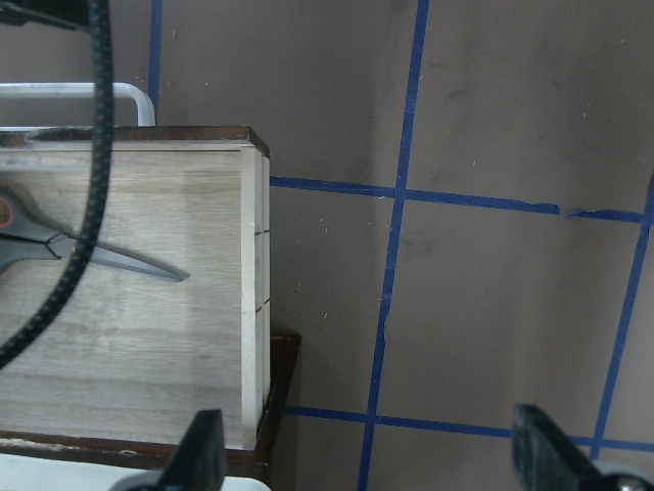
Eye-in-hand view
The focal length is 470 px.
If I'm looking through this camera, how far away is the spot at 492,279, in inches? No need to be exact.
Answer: 19 inches
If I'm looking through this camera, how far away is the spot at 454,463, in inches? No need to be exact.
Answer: 20 inches
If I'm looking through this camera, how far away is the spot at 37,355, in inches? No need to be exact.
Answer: 14 inches
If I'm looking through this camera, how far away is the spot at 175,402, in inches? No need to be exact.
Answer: 14 inches
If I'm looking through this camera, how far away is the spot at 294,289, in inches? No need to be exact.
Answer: 19 inches
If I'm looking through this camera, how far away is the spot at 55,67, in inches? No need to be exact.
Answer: 18 inches
